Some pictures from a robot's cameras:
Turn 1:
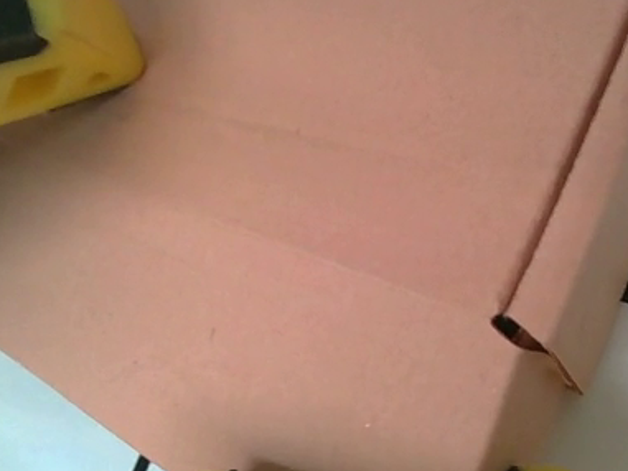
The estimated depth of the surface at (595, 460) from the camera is 0.102 meters.
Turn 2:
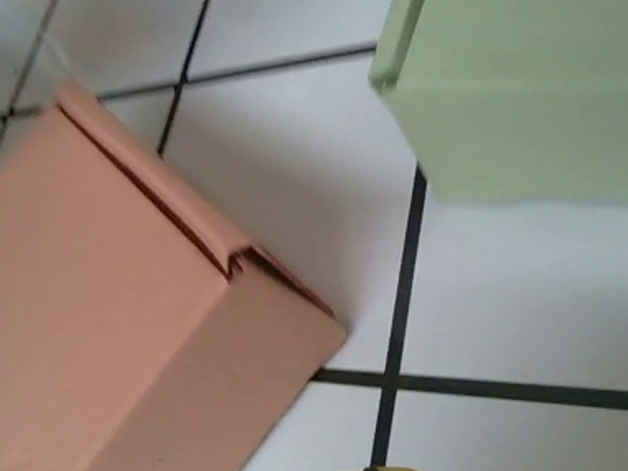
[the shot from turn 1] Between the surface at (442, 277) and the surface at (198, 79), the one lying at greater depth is the surface at (198, 79).
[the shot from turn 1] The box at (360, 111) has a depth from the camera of 0.102 meters.
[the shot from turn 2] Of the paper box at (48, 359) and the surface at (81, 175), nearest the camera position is the paper box at (48, 359).
